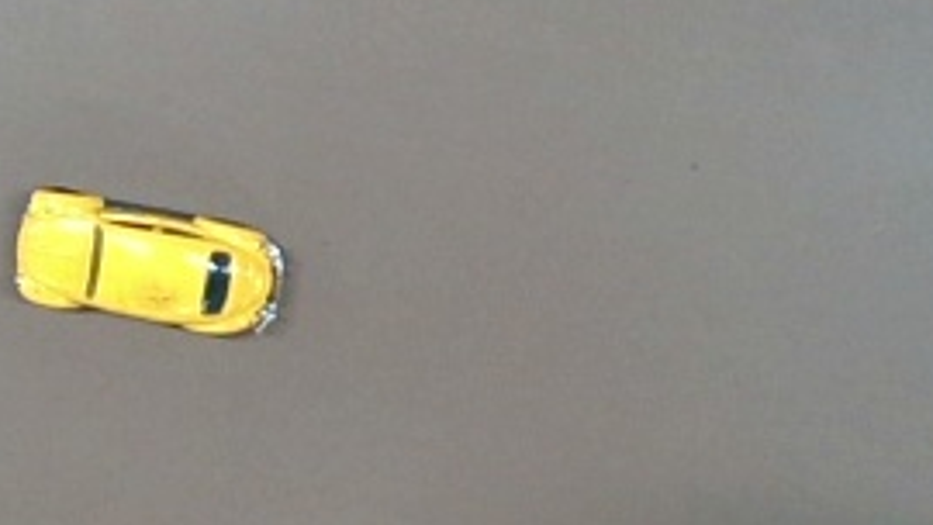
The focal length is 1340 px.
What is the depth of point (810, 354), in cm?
55.4
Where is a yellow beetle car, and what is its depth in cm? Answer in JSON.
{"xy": [202, 274], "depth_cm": 53.2}
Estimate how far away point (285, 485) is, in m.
0.58
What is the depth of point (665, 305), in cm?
55.5
